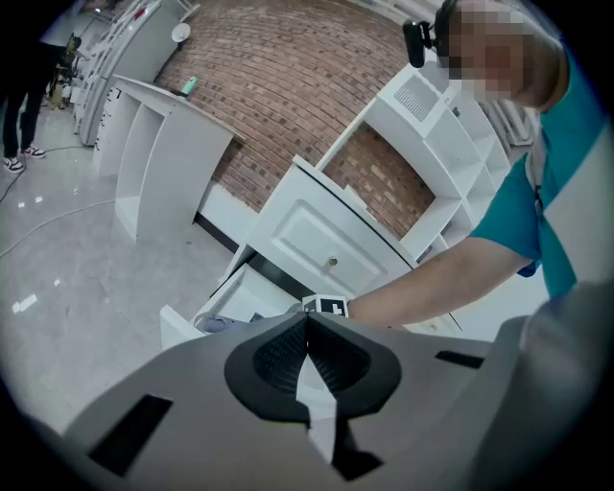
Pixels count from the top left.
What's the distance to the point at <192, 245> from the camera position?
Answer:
82.2 centimeters.
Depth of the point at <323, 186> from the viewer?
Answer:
28.8 centimeters.
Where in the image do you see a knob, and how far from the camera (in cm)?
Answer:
<334, 261>, 32.2 centimeters
